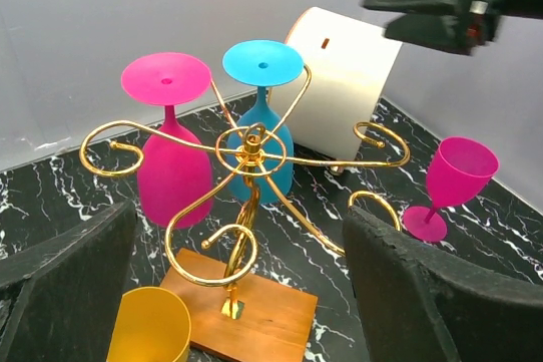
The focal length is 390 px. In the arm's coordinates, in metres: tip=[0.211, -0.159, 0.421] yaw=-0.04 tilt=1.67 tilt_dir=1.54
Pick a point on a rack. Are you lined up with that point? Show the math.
Rack: at (250, 152)
Where the gripper would land, going straight down: below the picture
Error right in the picture ≈ 0.015 m
Error up in the picture ≈ 0.131 m
Picture right, in the arm's axes = (cos(yaw), sin(yaw)) = (cos(-0.04), sin(-0.04)) = (0.999, -0.040)
Picture up, in the arm's axes = (-sin(yaw), cos(yaw)) = (0.040, 0.999)
Move = error right × picture right + error up × picture up = 0.015 × (0.999, -0.040) + 0.131 × (0.040, 0.999) = (0.020, 0.130) m
Goal = tip + move = (0.211, -0.159) + (0.020, 0.130) = (0.231, -0.029) m
Length of the move = √(0.020² + 0.130²) = 0.132 m
Lined up (within 0.02 m)? 0.132 ≥ 0.02, so no
